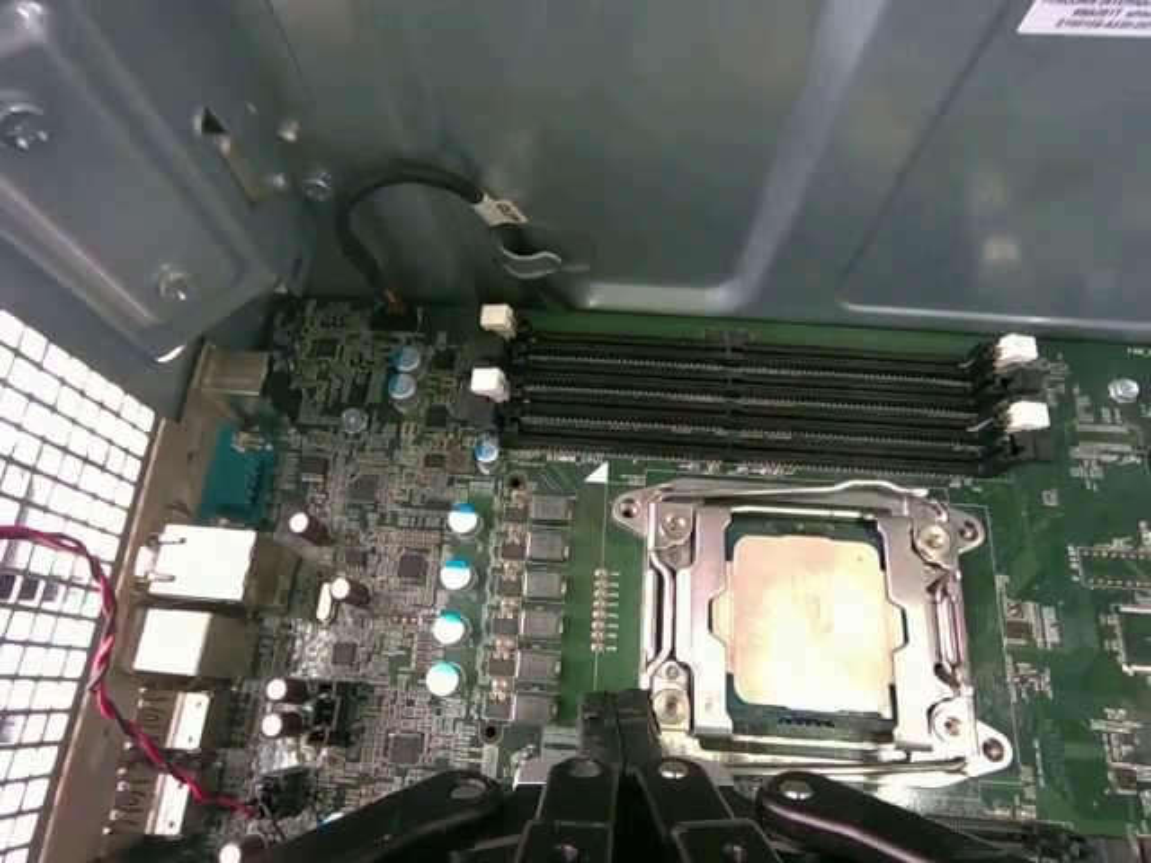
Can you estimate how wide the cpu actually is? Answer in cm. Use a full sentence.
The physical width of the cpu comes out to 4.8 centimeters.
How far is the cpu from me, looking through this camera? Answer in cm. Use a full sentence.
The cpu lies at roughly 18.1 centimeters from the camera.
If you stretched a string from the cpu at column 804, row 621 straight to the metal-framed socket at column 810, row 518, how long would it be? Answer in cm. Use a full sentence.
From the cpu to the metal-framed socket it is 2.8 centimeters.
